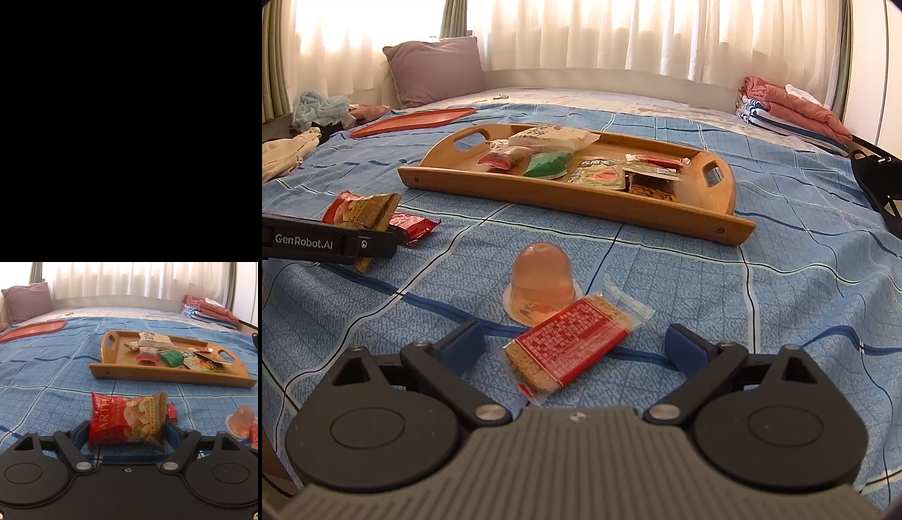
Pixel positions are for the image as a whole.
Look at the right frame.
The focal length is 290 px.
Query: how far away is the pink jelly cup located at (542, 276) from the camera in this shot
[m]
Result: Depth: 0.155 metres.
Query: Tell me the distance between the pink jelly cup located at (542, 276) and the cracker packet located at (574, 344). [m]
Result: They're about 0.039 metres apart.
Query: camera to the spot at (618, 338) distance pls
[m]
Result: It's about 0.142 metres away.
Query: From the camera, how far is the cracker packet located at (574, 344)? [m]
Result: Approximately 0.137 metres.
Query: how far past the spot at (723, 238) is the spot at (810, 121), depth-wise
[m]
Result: I'd say 0.683 metres.
